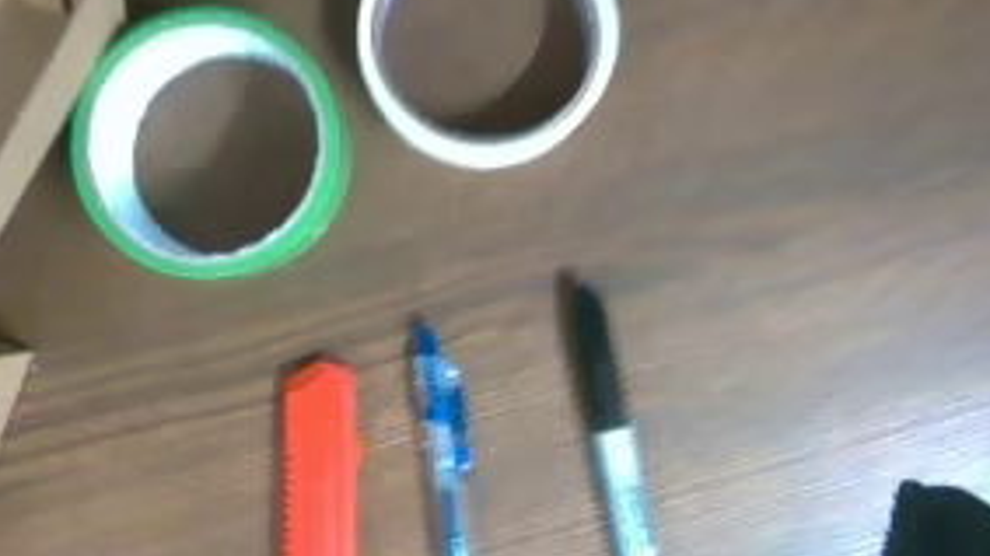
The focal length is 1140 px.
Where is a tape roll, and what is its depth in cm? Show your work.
Pixel: (194, 36)
Edge pixels: (75, 143), (348, 143)
Span in pixels = 348 − 75 = 273 px
True span ≈ 9.1 cm
Distance = focal length × true span ÷ span in pixels = 1140 × 9.1 ÷ 273 = 38.0 cm
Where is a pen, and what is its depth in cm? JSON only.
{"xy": [613, 445], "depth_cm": 39.3}
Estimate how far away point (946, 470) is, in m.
0.396
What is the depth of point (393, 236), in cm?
41.9
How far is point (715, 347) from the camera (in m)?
0.406
